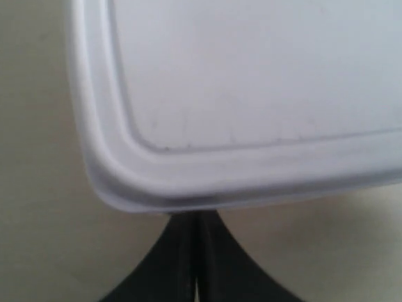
- Check the photo: how much farther is point (x=54, y=40) than point (x=85, y=185)?
- I'd say 23 mm.
- Measure the straight-line distance from point (x=0, y=101) to point (x=20, y=254).
- Estimated: 73 mm.
- Is the camera more than 230 mm away from point (x=0, y=101)? True or false?
- false
- Am I right that point (x=56, y=93) is closer to the camera than point (x=20, y=254), or not? True or false?
- false
- How far does the camera sit from point (x=22, y=56)?
- Looks like 173 mm.
